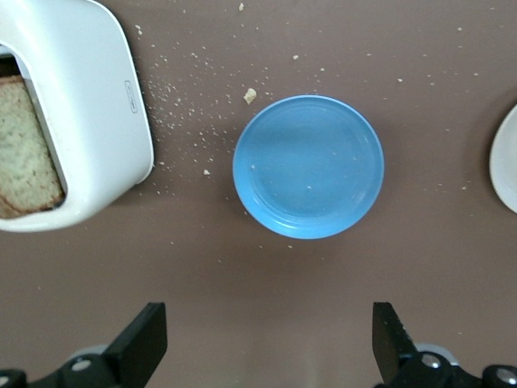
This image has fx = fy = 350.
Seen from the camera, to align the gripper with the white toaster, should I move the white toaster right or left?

Right

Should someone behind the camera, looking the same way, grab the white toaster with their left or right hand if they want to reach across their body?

Right

